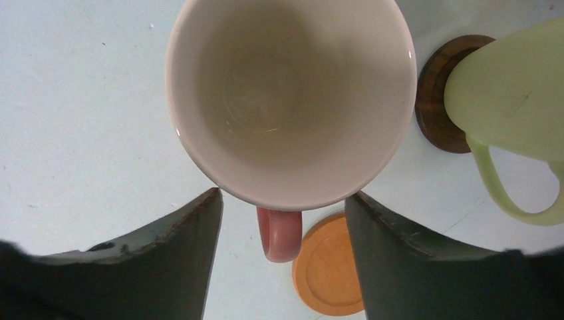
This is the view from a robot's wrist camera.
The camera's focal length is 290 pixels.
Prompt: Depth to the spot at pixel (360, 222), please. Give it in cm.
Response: 10.5

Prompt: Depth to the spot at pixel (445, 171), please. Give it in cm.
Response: 23.5

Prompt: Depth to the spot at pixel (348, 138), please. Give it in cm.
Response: 10.9

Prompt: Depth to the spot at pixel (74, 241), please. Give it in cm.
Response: 19.2

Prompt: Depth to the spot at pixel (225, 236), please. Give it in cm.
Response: 21.1

